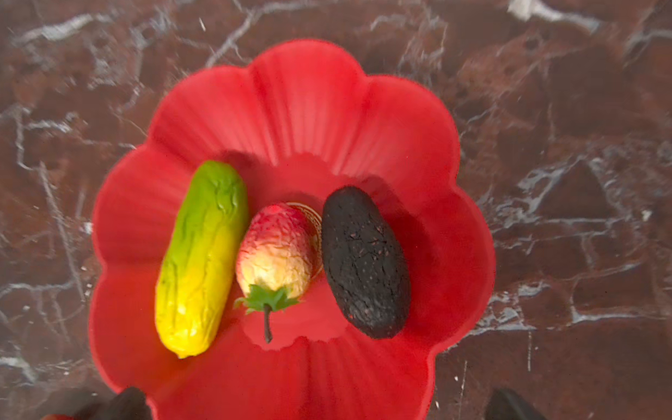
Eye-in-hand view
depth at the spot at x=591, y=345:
230 millimetres
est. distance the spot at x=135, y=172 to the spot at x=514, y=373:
280 millimetres
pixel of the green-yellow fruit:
x=200, y=256
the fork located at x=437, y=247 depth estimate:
not found
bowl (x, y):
x=300, y=74
